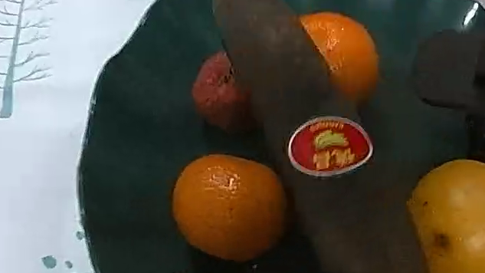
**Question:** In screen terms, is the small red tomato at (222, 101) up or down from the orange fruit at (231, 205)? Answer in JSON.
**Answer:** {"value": "up"}

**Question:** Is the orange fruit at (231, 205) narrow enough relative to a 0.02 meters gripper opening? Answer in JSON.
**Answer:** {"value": false}

